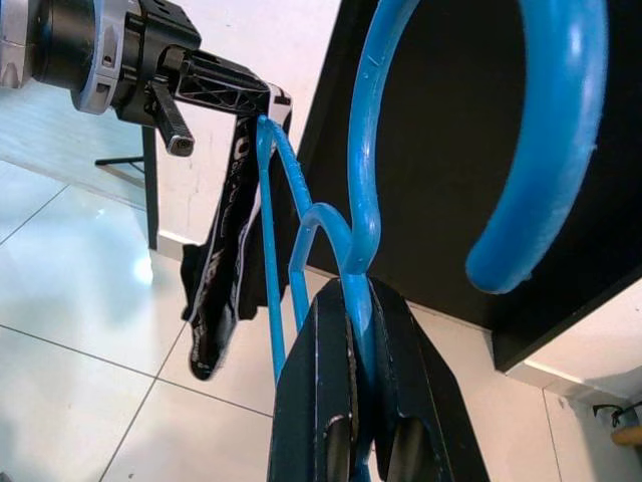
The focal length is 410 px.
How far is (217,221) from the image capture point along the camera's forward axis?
270 millimetres

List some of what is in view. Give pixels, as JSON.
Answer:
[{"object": "blue hanger", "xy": [361, 182]}]

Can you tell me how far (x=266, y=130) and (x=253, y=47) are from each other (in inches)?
22.43

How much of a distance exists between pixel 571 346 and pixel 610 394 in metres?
0.23

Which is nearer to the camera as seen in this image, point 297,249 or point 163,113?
point 297,249

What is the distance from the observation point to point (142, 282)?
1073mm

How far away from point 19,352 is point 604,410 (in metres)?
1.50

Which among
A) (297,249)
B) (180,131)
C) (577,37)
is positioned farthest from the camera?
(180,131)

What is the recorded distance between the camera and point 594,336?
3.322 feet

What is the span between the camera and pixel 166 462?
84.1 centimetres

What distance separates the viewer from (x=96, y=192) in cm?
122.5

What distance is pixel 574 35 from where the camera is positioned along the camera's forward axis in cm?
7.0

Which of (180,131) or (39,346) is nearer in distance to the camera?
(180,131)

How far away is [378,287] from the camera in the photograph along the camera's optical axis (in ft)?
0.29

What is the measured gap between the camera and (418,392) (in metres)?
0.07

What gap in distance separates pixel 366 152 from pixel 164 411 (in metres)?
0.98

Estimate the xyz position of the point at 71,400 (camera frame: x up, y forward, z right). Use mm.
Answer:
(-350, 853, -524)

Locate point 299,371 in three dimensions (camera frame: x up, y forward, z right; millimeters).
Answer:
(-24, 72, -4)
